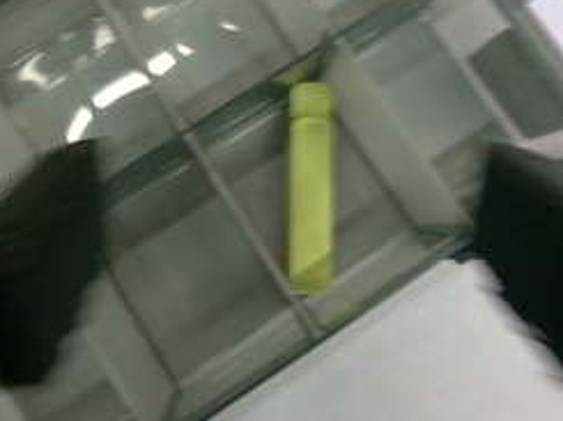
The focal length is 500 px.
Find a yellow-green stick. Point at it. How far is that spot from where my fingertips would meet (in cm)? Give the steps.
Where the fingertips would meet: pixel (286, 187), depth ≈ 11.4 cm
Yellow-green stick: pixel (309, 185), depth ≈ 15.8 cm
Ahead = object depth - fingertip depth = 15.8 - 11.4 = 4.4 cm
Right of the fingertips ≈ 1.1 cm
Down from the fingertips ≈ 0.2 cm
Straight-line distance = sqrt(ahead^2 + right^2 + down^2) = sqrt(4.4^2 + 1.1^2 + 0.2^2) = 4.5 cm
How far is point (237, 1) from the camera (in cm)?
17.6
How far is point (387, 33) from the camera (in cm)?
17.3
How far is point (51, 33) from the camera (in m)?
0.174
